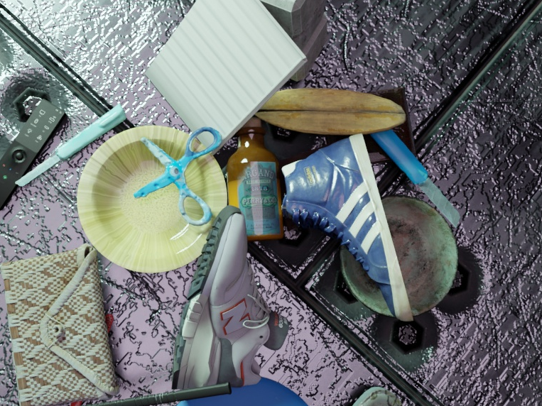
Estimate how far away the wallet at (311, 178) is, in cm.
85.6
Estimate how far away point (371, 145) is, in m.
0.864
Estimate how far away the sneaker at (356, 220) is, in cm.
78.6
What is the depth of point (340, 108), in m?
0.822
